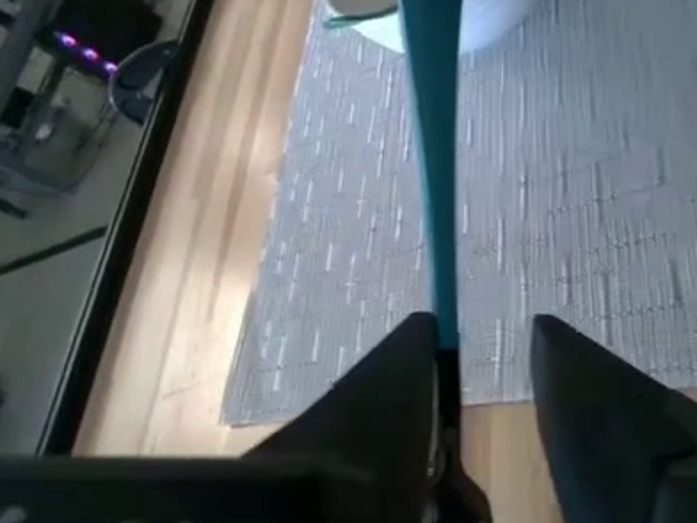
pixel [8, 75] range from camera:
325.2 cm
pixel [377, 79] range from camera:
41.6 cm
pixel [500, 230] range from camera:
28.7 cm
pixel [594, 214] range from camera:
25.3 cm
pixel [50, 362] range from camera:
256.7 cm
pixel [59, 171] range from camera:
350.5 cm
